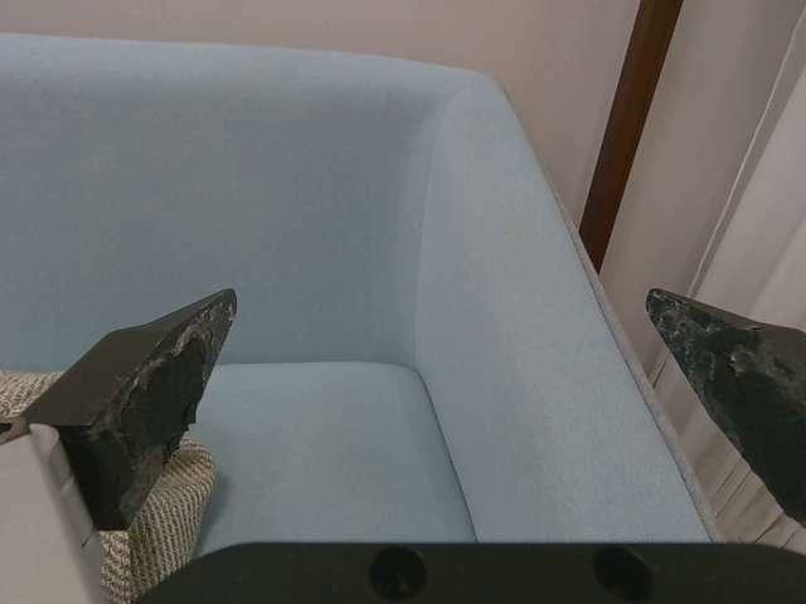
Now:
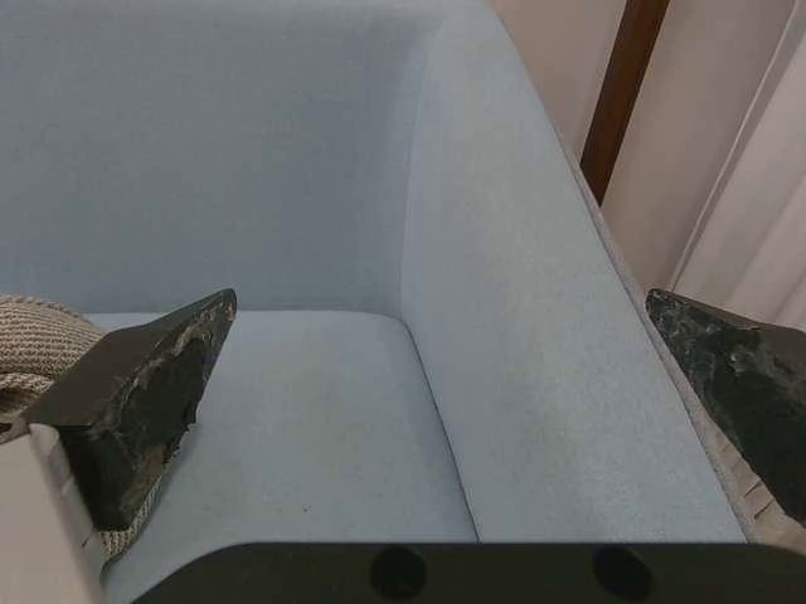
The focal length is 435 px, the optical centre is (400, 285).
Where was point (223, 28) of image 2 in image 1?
[250, 111]
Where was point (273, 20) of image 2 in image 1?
[296, 103]
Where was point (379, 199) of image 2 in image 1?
[393, 258]
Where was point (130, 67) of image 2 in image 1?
[165, 147]
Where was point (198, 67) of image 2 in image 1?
[227, 145]
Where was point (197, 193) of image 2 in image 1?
[223, 256]
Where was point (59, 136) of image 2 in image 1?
[99, 210]
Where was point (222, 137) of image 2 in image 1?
[247, 206]
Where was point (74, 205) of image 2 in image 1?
[109, 270]
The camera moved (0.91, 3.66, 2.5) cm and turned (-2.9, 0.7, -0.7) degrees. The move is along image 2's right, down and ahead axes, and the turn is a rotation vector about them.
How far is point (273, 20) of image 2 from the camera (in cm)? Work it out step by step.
In image 1: (296, 103)
Lens distortion: small
Without the rotation = (296, 103) rotated by (2.9, -0.7, 0.7) degrees = (290, 75)
Shift in y = 75 - 20 = 55 px
Pixels from centre = 75 - 285 = -210 px
Depth = (focal length * move down - pixels from centre * move ahead) / shift = (435 * 3.66 - (-210) * 2.5) / 55 = (1592.1 - (-525)) / 55 = 2117.1 / 55 = 38.5 cm
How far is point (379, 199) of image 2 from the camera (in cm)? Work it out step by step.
In image 1: (393, 258)
Lens distortion: small
Without the rotation = (393, 258) rotated by (2.9, -0.7, 0.7) degrees = (388, 236)
Shift in y = 236 - 199 = 37 px
Pixels from centre = 236 - 285 = -49 px
Depth = (focal length * move down - pixels from centre * move ahead) / shift = (435 * 3.66 - (-49) * 2.5) / 37 = (1592.1 - (-122.5)) / 37 = 1714.6 / 37 = 46.3 cm
